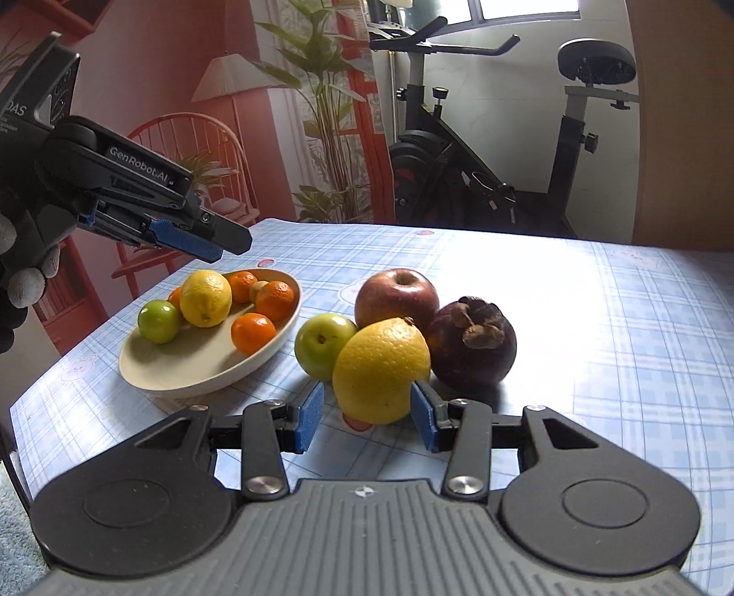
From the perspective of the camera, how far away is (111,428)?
222 millimetres

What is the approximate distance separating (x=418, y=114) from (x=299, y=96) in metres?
0.421

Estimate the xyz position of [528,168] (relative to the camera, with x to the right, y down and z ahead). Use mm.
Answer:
(610, -501, 1106)

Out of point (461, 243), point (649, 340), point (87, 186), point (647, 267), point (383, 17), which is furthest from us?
point (383, 17)

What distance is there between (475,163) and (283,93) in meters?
0.620

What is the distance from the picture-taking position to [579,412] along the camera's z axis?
175 mm

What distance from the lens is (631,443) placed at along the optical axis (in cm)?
14.4

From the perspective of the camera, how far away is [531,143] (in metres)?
1.047

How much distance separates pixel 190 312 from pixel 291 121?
0.808 m

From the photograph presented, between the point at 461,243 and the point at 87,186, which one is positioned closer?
the point at 87,186

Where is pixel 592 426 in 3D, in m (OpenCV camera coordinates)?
(0.137, 0.074, 0.164)

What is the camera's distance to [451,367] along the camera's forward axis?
0.191m

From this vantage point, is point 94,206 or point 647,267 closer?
point 94,206

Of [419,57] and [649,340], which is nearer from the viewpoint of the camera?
[649,340]

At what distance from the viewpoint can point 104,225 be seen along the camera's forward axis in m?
0.179

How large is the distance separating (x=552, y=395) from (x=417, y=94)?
1.133 metres

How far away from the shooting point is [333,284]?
373 mm

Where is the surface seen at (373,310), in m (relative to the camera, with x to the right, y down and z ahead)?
(0.006, 0.005, 0.231)

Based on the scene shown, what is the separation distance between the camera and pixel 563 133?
27.47 inches

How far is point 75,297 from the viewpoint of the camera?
0.669 m

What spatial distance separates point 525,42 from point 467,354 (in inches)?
48.11

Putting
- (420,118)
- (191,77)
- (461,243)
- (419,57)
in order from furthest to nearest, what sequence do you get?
1. (420,118)
2. (419,57)
3. (191,77)
4. (461,243)

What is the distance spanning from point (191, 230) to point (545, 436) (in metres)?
0.196
